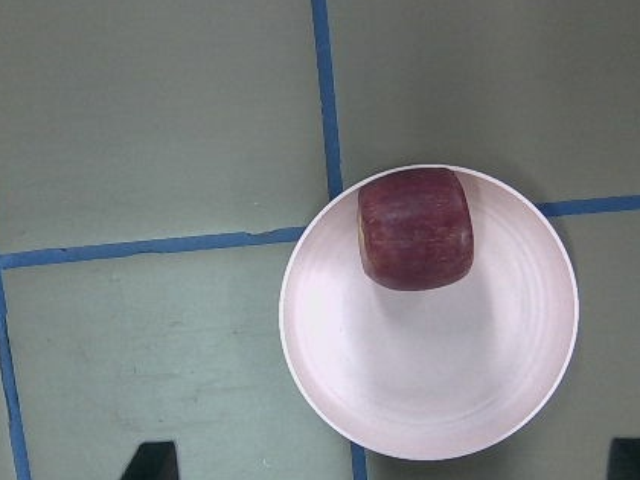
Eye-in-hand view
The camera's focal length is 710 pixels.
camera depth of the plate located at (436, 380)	49 cm
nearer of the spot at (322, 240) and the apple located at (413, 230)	The apple located at (413, 230)
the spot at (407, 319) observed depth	49 cm
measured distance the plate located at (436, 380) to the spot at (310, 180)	16 cm
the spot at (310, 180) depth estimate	49 cm
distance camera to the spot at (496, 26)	48 cm
